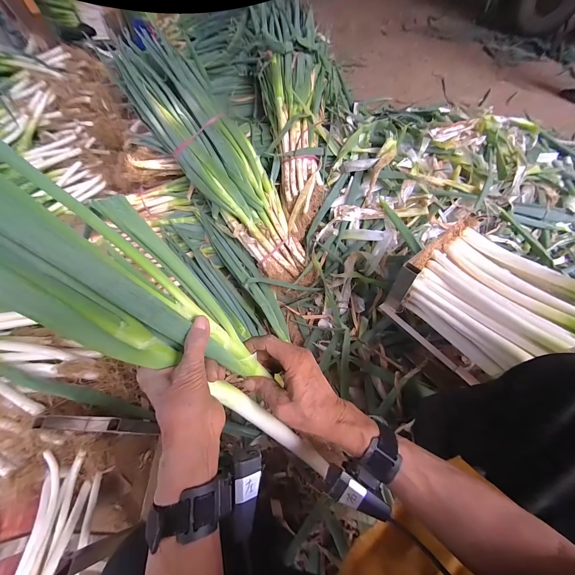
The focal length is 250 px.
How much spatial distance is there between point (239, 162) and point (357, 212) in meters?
0.48

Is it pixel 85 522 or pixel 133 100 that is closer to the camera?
pixel 85 522

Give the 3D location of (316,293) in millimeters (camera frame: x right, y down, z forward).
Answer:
(110, 24, 927)

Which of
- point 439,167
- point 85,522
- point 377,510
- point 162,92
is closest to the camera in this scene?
point 377,510

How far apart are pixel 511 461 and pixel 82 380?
0.95 meters

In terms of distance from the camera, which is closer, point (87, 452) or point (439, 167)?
point (87, 452)

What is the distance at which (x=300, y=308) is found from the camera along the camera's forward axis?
37.43 inches

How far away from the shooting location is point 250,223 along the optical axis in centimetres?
91.2

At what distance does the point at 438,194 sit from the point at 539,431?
0.83 meters

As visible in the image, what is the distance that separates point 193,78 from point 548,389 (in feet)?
4.05

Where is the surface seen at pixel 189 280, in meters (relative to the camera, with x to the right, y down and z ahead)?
(-0.112, -0.008, 0.280)

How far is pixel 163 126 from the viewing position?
85.9 centimetres

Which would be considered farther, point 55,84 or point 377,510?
point 55,84

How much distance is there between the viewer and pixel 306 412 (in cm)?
27.4

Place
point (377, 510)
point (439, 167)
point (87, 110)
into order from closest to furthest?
point (377, 510) → point (439, 167) → point (87, 110)

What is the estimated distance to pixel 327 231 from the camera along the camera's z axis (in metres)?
0.97

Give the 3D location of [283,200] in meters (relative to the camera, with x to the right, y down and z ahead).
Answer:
(-0.014, -0.344, 0.975)

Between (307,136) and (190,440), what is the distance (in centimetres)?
105.2

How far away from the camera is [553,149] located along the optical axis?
1.14m

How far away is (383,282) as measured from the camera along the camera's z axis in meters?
0.90

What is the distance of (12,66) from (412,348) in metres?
2.43

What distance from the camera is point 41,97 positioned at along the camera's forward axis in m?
1.30

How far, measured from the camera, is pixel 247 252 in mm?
995
